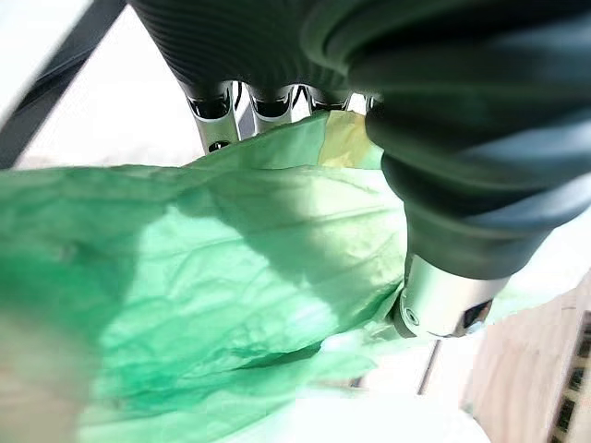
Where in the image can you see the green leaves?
(213, 278)

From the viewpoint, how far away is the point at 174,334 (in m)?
0.107

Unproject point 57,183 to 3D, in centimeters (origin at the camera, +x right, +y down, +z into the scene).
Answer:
(-9.6, -2.2, 11.4)

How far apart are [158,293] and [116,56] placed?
113mm

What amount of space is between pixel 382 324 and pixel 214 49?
104mm

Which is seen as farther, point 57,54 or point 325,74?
point 57,54

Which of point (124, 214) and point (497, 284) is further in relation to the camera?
point (124, 214)

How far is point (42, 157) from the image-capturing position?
0.125 meters

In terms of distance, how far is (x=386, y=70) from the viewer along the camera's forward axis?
0.169ft

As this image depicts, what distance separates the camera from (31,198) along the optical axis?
11.1 centimetres

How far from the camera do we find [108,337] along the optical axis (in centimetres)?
10.7

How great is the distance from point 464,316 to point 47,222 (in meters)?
0.149

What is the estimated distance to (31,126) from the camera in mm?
123

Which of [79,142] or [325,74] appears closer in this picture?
[325,74]

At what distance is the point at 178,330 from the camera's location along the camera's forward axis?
107 millimetres

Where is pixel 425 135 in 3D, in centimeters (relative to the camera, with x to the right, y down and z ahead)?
(2.3, -1.9, 5.4)

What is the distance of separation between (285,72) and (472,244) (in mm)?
64

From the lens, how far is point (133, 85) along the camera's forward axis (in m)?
0.137
